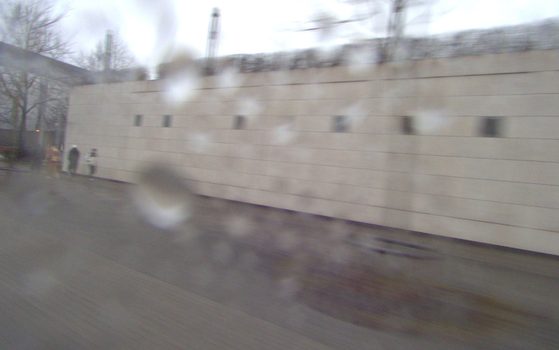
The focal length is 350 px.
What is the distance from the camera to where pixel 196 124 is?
1692cm

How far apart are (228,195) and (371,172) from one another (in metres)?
6.52

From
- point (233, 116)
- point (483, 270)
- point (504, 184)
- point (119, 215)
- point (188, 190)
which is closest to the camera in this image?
point (483, 270)

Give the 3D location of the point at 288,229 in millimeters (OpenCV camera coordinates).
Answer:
(249, 1440, 9519)

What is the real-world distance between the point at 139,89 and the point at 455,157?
1625 centimetres

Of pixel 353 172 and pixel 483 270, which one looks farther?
pixel 353 172

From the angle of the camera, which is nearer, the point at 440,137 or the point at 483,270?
the point at 483,270

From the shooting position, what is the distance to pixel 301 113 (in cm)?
1377

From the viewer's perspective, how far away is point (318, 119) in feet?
43.7

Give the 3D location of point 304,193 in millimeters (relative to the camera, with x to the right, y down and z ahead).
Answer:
(976, 698, 13433)

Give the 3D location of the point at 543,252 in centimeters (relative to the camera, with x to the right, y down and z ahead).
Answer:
(720, 201, 923)

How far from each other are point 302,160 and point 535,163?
24.3ft

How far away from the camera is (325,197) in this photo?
12.9 metres

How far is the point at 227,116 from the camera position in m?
15.9

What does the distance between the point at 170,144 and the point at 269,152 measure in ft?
20.2

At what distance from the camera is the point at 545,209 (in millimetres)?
9311

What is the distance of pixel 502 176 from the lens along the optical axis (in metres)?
9.91

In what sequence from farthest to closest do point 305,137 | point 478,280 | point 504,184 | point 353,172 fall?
point 305,137
point 353,172
point 504,184
point 478,280

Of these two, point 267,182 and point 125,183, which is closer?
point 267,182

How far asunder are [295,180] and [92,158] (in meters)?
12.4

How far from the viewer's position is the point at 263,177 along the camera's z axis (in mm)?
14544

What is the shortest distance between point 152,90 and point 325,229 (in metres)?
13.2

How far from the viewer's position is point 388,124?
11.8 m
